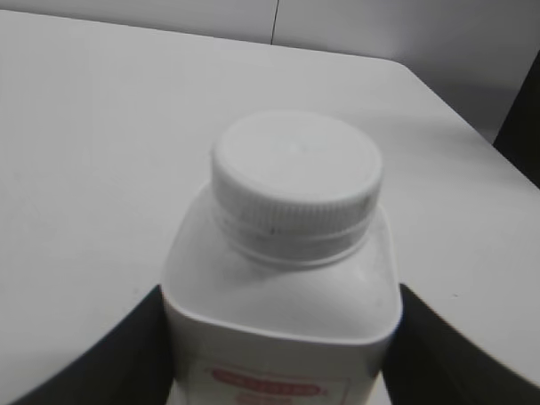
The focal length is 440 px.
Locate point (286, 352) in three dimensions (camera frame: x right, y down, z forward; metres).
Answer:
(0.003, 0.032, 0.094)

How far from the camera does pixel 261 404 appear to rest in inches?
4.21

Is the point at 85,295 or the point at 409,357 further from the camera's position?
the point at 85,295

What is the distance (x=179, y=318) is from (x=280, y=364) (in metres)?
0.024

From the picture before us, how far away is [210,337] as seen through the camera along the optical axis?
94 mm

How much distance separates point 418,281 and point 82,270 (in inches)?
6.76

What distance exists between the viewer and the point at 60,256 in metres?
0.213

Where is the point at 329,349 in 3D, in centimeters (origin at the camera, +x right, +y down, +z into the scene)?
(1.3, 3.1, 9.4)

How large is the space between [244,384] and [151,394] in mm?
21

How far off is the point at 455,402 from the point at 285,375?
36mm

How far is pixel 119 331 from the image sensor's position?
9.5 centimetres

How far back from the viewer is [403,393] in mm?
105

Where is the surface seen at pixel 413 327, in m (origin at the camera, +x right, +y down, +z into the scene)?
(0.032, 0.027, 0.098)

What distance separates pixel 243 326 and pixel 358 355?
26mm

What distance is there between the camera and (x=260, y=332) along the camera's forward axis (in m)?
0.092

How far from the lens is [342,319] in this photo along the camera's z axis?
0.307 ft

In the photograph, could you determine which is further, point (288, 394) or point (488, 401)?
point (288, 394)

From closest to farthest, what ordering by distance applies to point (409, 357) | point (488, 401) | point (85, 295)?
point (488, 401) → point (409, 357) → point (85, 295)

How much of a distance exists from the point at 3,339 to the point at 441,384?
167 mm

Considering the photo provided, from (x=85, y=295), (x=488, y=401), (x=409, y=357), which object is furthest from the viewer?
(x=85, y=295)

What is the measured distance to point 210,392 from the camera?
0.108 m

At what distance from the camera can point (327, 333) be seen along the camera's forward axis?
0.093 m

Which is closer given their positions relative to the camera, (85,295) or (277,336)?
(277,336)
